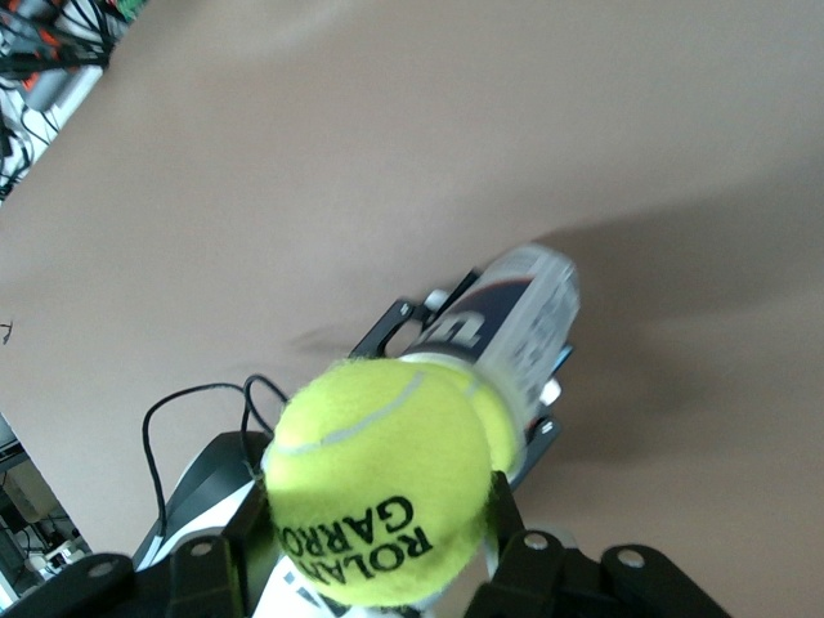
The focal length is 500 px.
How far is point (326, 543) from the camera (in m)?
0.121
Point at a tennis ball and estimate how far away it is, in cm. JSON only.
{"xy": [379, 464], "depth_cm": 12.3}
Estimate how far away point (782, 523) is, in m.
0.376
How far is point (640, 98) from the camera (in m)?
0.321
